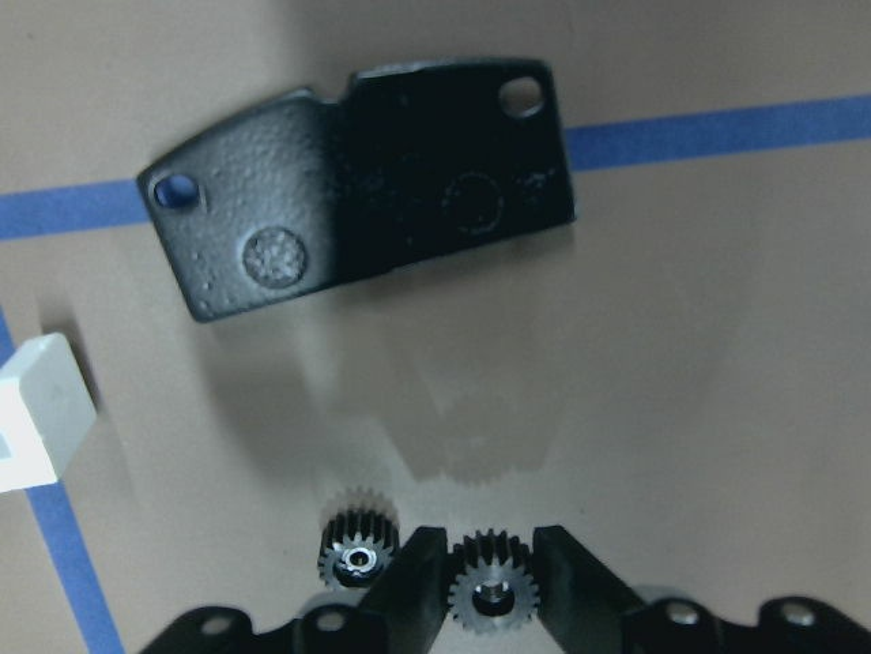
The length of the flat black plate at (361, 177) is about 9.1 cm.
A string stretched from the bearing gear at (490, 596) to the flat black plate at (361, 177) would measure 9.8 cm.
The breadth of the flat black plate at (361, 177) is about 3.8 cm.
